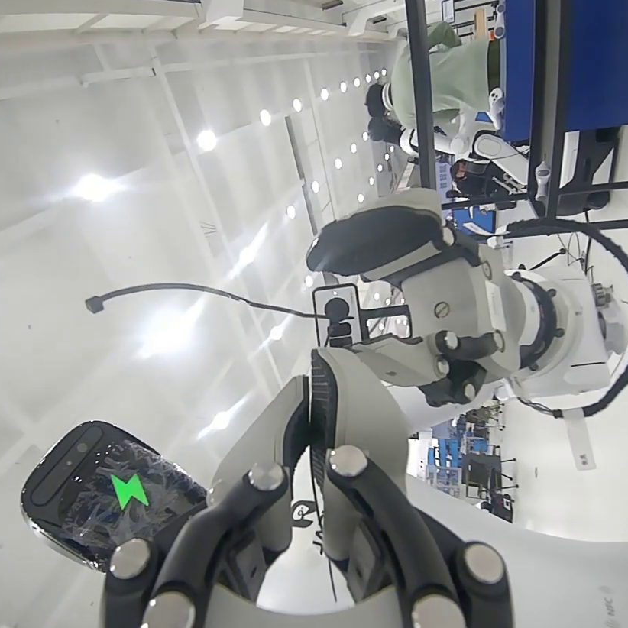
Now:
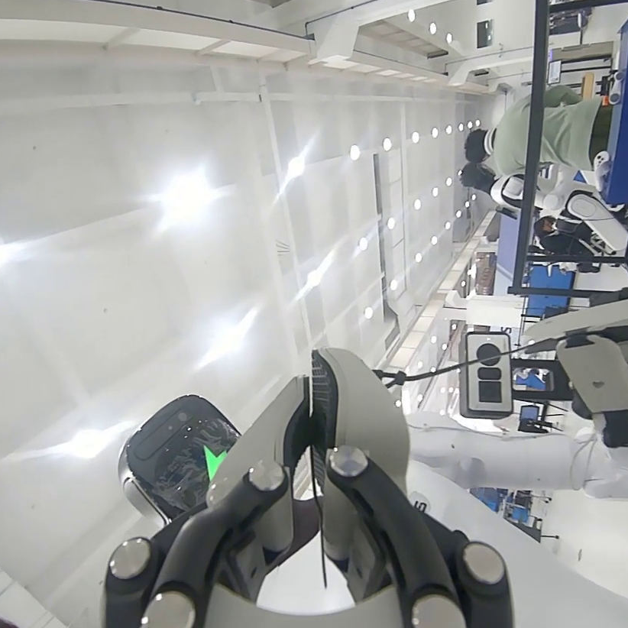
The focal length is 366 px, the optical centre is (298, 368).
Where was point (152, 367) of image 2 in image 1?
[95, 376]
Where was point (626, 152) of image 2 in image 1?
[515, 86]
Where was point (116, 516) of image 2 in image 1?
hidden
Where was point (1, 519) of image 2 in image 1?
out of view
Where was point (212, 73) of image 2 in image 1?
[95, 52]
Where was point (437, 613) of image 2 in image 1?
on the gripper
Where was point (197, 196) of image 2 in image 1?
[106, 187]
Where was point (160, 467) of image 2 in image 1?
[64, 508]
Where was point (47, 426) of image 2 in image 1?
out of view
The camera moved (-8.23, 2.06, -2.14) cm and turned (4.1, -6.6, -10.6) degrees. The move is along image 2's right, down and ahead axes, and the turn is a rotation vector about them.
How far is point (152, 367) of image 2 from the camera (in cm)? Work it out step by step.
Same point in image 1: (95, 376)
Lens distortion: too large to triangulate
Depth by eye ≈ 377.4 cm
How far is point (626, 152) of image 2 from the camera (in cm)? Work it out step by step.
Same point in image 1: (515, 86)
Lens distortion: too large to triangulate
Depth by eye ≈ 132.2 cm
